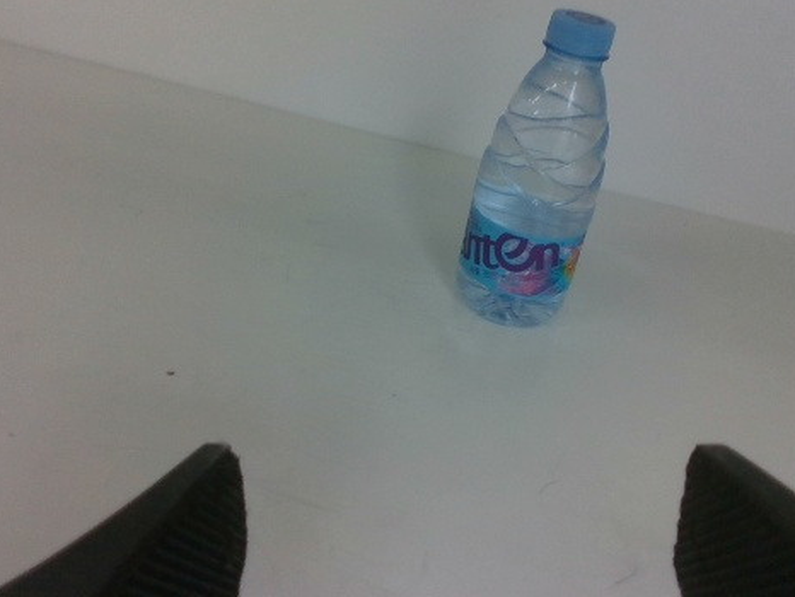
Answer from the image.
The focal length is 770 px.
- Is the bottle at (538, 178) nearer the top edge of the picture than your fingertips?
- yep
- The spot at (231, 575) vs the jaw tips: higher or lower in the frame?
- lower
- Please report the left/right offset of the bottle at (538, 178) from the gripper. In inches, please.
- 1.9 in to the right
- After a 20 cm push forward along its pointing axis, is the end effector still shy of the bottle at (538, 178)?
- yep
